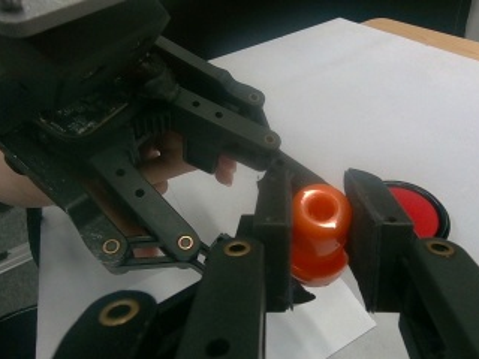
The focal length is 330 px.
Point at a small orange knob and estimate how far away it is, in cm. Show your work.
Location: (322, 210)
Opposite edges: (319, 285), (323, 185)
Apparent span = sqrt((323 - 319)^2 + (285 - 185)^2) = 100 px
Actual span: about 2.9 cm
Depth = focal length * actual span / apparent span = 330 * 2.9 / 100 = 9.6 cm
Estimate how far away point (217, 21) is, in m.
0.578
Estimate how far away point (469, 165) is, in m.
0.265
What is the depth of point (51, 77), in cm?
8.3
